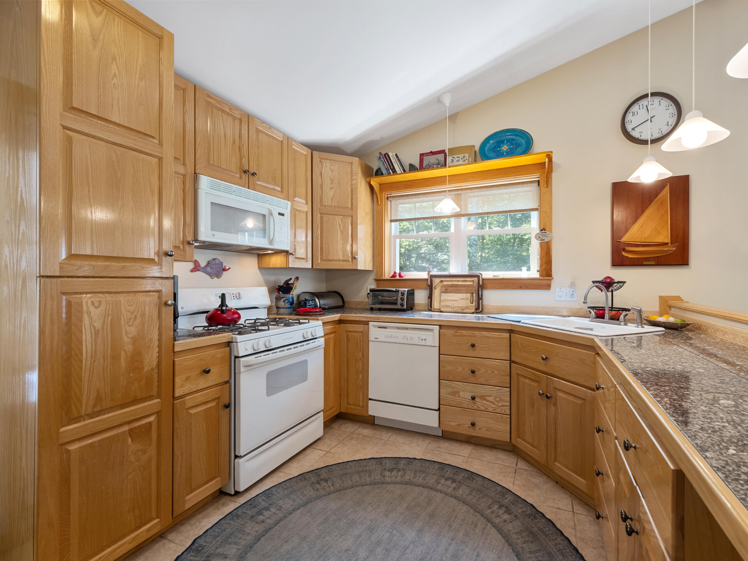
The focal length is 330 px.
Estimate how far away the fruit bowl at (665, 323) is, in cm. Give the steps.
Endpoints: (645, 320), (689, 325)
Real span ≈ 25.8 cm
Span in the image = √((689 − 645)² + (325 − 320)²) = 44 px
Distance from the camera = focal length × real span / span in the image = 330 × 25.8 / 44 = 193.5 cm
